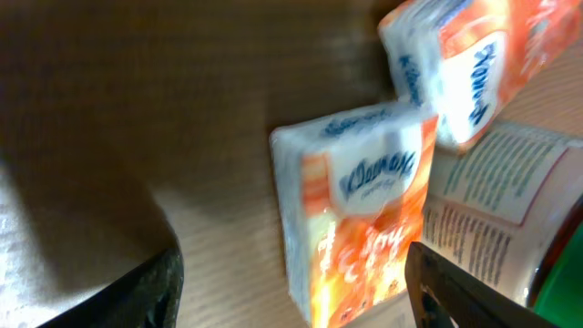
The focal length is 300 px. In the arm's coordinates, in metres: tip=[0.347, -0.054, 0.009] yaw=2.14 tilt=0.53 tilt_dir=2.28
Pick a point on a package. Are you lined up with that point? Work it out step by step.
Package: pixel (352, 156)
Where the gripper would land: (262, 239)
Offset right in the picture ≈ 0.015 m
Offset up in the picture ≈ 0.039 m
Picture right, in the arm's axes = (cos(yaw), sin(yaw)) = (cos(2.14), sin(2.14)) = (-0.539, 0.842)
Picture up, in the arm's axes = (-sin(yaw), cos(yaw)) = (-0.842, -0.539)
Move = offset right × picture right + offset up × picture up = 0.015 × (-0.539, 0.842) + 0.039 × (-0.842, -0.539) = (-0.041, -0.008) m
Target = tip + move = (0.347, -0.054) + (-0.041, -0.008) = (0.306, -0.062) m
Distance to move = √((-0.041)² + (-0.008)²) = 0.042 m
Lined up (within 0.02 m)? 0.042 ≥ 0.02, so no
